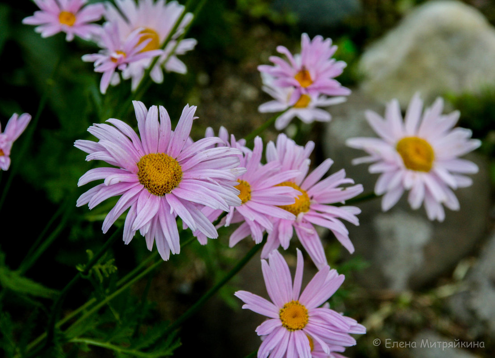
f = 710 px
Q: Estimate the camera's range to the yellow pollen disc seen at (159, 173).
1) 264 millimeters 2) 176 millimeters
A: 1
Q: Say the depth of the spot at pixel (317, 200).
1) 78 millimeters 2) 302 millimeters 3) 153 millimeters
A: 2
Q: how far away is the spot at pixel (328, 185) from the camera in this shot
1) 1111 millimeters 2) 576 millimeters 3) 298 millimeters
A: 3
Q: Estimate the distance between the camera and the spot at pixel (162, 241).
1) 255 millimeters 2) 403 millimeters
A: 1
